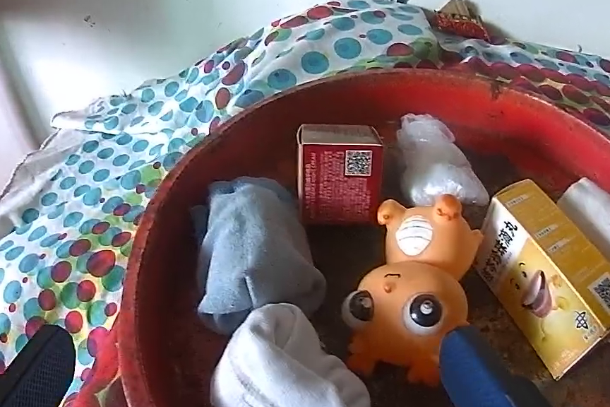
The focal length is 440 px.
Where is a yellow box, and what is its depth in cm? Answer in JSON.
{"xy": [555, 275], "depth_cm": 15.3}
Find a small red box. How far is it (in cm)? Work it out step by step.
Pixel: (340, 184)
Edge pixels: (297, 174), (382, 175)
Apparent size = √((382 − 297)² + (175 − 174)²) = 85 px
Real size ≈ 4.4 cm
Depth = focal length × real size ÷ apparent size = 440 × 4.4 ÷ 85 = 22.8 cm
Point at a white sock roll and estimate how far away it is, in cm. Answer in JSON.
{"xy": [287, 378], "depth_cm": 13.8}
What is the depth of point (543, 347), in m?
0.168
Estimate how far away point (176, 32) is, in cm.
56.0
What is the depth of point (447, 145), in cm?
23.0
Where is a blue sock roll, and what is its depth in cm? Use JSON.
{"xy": [252, 261], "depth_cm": 17.9}
